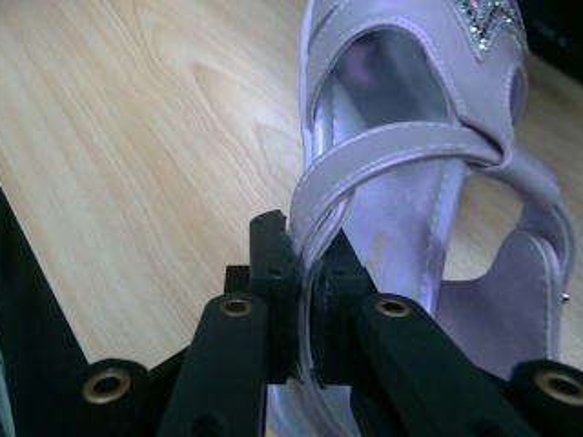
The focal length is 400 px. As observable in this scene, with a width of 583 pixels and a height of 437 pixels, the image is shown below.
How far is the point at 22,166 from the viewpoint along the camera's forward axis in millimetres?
210

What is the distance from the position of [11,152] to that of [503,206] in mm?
255

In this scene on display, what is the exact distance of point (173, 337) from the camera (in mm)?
172

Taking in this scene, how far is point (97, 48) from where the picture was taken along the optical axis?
0.229 metres

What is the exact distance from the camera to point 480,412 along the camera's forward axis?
5.1 cm

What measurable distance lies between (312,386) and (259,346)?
3.2 centimetres

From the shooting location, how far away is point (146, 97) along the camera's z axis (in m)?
0.213

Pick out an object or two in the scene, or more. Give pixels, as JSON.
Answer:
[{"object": "sandal", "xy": [409, 182]}]

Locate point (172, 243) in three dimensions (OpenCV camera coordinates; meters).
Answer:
(-0.057, 0.012, 0.186)

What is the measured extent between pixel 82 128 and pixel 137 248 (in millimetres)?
82

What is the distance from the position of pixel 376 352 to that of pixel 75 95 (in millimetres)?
228

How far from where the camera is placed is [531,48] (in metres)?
0.190

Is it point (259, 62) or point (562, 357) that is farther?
point (259, 62)

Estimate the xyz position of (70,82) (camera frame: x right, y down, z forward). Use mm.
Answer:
(-131, -81, 224)

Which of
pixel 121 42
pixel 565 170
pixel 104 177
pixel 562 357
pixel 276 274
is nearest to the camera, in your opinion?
pixel 276 274

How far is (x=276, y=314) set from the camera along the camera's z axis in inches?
3.19

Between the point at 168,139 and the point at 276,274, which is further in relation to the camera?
the point at 168,139

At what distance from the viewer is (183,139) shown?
0.664 feet
